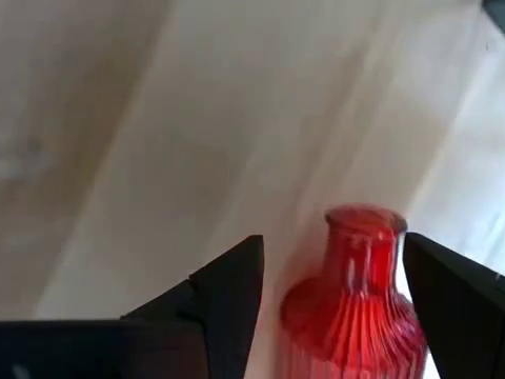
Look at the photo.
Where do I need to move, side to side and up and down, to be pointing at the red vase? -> 0.6 centimeters to the right, 3.3 centimeters down
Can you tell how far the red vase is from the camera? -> 11.8 centimeters
